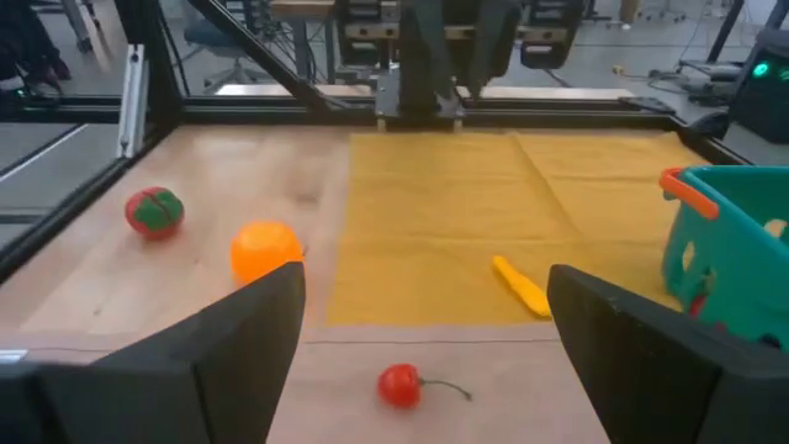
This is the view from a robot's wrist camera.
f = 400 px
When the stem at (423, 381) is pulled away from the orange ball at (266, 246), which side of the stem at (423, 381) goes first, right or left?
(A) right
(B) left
(A) right
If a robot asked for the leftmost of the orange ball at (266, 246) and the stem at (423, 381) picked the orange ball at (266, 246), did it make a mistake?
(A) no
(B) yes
(A) no
